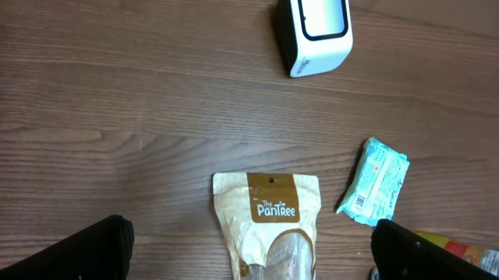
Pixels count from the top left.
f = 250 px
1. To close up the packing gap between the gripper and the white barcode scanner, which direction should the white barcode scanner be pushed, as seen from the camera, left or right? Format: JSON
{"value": "left"}
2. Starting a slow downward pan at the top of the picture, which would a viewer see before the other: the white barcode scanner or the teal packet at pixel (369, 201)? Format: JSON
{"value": "the white barcode scanner"}
